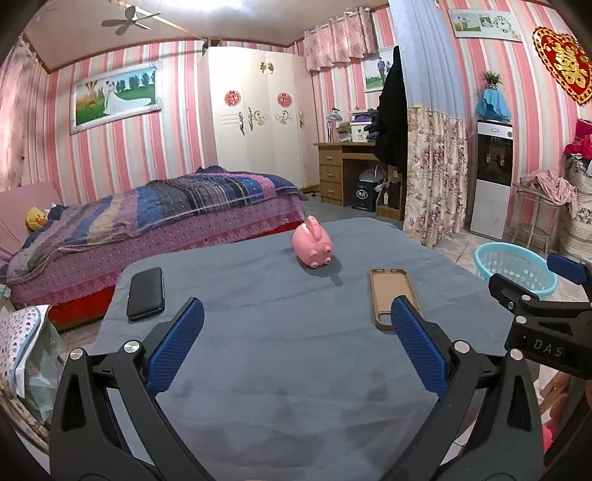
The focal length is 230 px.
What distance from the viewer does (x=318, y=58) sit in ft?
8.299

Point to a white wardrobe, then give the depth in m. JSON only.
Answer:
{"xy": [258, 118], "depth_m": 2.598}

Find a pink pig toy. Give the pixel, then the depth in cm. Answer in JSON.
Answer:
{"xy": [311, 247], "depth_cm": 43.7}

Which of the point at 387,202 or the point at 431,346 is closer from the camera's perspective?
the point at 431,346

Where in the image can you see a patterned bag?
(22,333)

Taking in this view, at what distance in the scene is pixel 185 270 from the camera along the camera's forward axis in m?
0.466

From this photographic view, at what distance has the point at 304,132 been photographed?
304.7 cm

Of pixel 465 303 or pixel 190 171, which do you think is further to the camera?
pixel 190 171

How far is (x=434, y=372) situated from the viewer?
2.42 inches

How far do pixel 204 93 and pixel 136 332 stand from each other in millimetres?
2986

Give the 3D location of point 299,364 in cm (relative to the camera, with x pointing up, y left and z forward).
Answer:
(-15.8, -0.5, 25.0)

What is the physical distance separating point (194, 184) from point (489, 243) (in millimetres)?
1610

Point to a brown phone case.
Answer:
[392,295]

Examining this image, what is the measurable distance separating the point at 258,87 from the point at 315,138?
114.2 centimetres

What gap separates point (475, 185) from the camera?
156.5cm

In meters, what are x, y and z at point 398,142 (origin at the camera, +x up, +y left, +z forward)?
(0.762, -0.836, 1.619)

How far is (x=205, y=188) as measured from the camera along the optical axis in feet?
4.111

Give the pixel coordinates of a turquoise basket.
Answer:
(514, 265)

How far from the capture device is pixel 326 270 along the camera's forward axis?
0.444 metres

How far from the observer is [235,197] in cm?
126.4

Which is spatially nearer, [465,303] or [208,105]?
[465,303]

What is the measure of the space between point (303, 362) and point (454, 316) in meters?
0.240

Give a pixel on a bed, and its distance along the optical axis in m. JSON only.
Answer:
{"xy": [148, 222], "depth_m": 1.001}
